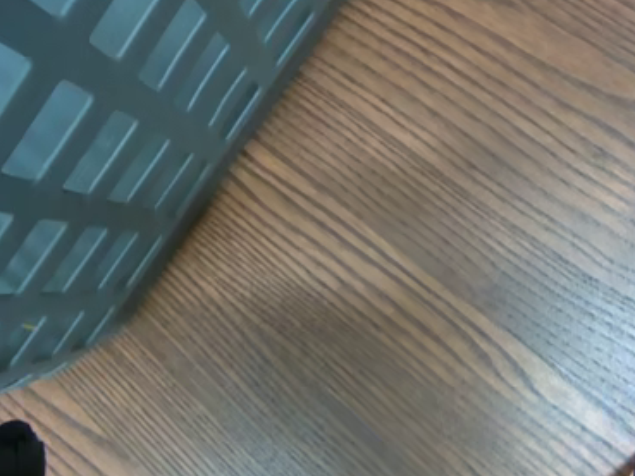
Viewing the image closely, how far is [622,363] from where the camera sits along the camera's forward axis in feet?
0.75

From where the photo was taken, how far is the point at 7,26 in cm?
10.7

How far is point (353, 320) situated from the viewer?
0.26 m

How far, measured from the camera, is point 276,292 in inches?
10.45

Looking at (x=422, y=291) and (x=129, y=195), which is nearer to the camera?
(x=129, y=195)

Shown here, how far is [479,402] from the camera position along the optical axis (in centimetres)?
23.9

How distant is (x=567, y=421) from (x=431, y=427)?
57 millimetres

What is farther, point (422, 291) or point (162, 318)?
point (162, 318)

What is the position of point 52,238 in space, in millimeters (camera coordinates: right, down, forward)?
(-81, 0, 171)

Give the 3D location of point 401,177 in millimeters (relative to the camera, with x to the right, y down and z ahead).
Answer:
(39, -28, 260)

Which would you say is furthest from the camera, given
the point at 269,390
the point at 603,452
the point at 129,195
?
the point at 269,390

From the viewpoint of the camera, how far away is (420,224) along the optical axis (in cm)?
25.5

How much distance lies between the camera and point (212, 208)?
278 millimetres

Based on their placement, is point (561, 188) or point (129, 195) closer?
point (129, 195)

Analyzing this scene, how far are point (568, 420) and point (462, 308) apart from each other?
0.06 meters

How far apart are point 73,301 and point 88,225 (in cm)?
3.9

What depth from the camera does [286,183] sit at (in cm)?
27.1

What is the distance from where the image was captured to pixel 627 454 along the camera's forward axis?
0.287ft

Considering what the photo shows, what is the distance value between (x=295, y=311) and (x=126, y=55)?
0.15 metres

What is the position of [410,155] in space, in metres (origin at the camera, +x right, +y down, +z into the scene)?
(0.043, -0.038, 0.260)

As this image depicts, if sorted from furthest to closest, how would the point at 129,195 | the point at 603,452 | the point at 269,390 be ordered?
the point at 269,390, the point at 603,452, the point at 129,195

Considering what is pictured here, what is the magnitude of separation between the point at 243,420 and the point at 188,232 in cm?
9.5

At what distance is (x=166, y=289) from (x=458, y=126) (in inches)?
6.34
